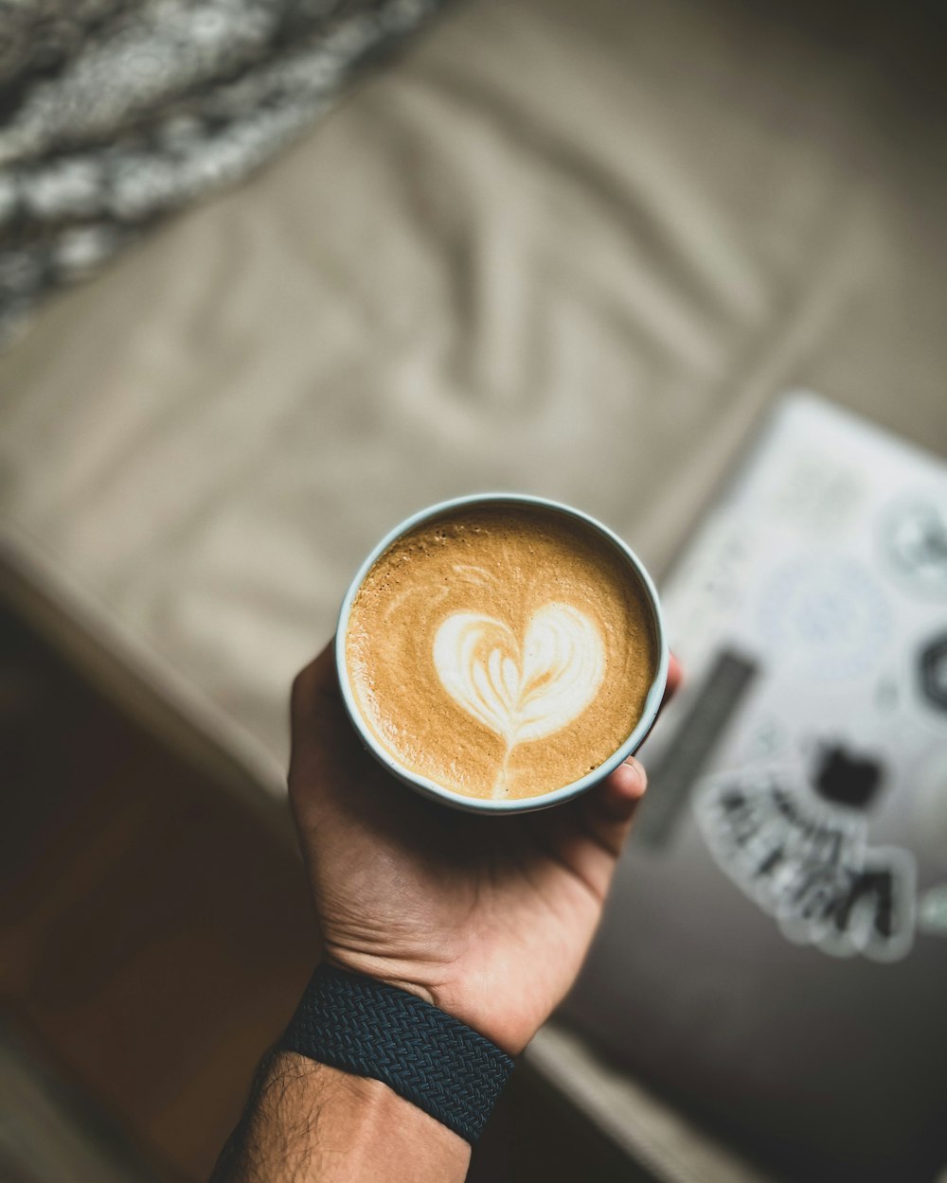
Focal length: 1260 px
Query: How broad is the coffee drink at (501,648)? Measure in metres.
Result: 0.086 metres.
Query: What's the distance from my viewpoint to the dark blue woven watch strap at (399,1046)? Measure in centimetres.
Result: 35.8 centimetres.
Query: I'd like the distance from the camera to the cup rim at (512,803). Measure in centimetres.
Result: 33.4 centimetres.
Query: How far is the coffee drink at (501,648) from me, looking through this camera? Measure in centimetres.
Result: 36.7 centimetres.
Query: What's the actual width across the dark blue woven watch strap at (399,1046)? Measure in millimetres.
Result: 26 millimetres.
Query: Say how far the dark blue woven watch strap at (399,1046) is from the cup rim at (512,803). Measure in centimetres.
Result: 8.3 centimetres.
